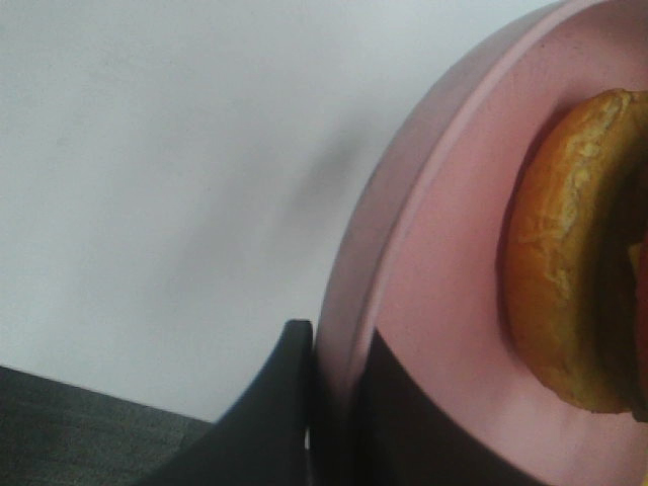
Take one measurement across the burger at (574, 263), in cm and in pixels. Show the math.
True span ≈ 8.5 cm
Opposite edges: (574, 108), (574, 405)
Apparent span = 405 - 108 = 297 px
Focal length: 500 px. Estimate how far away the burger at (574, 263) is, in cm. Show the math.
Depth = focal length × true span / apparent span = 500 × 8.5 / 297 = 14.3 cm
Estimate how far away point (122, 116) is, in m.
0.213
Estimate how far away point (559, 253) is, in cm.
14.0
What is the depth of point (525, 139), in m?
0.148
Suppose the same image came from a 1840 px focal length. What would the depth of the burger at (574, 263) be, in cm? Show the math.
Depth = focal length × true span / apparent span = 1840 × 8.5 / 297 = 52.7 cm
